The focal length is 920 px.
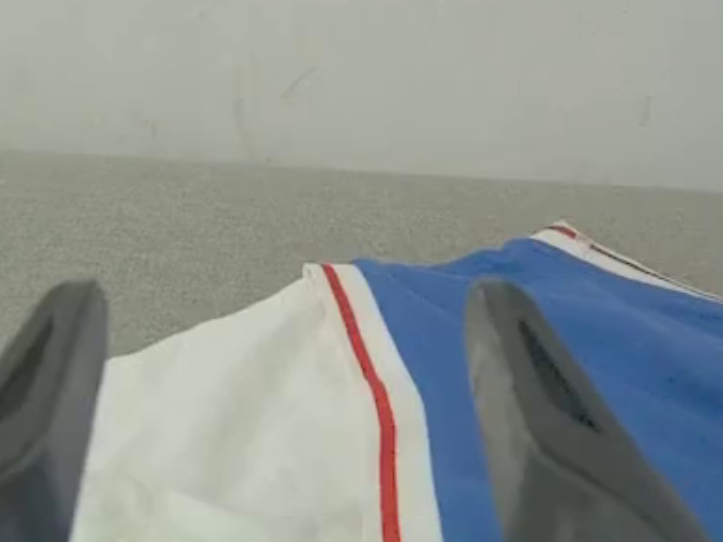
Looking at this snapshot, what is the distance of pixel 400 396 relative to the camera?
0.284 m

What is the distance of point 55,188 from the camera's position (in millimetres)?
420

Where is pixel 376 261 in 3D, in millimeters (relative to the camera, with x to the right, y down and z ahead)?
(5, -4, 348)

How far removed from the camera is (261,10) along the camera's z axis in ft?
1.838

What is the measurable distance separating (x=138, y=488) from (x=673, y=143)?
0.472 m

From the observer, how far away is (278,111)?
597 millimetres

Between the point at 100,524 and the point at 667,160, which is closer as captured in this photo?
the point at 100,524

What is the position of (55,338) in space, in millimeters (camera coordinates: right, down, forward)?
(-32, 7, 93)

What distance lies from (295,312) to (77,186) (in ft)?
0.509

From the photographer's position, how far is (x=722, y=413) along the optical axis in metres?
0.277

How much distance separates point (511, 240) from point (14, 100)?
1.228ft

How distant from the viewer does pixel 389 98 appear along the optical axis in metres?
0.593

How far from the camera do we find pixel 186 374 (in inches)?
11.46

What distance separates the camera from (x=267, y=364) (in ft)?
0.986

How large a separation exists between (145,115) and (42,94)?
0.068 metres

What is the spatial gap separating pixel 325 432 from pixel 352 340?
4.3 cm

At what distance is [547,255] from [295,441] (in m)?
0.142

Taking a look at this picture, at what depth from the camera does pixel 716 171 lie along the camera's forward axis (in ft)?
2.043

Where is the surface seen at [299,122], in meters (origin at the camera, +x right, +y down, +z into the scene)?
(-0.041, -0.098, 0.602)
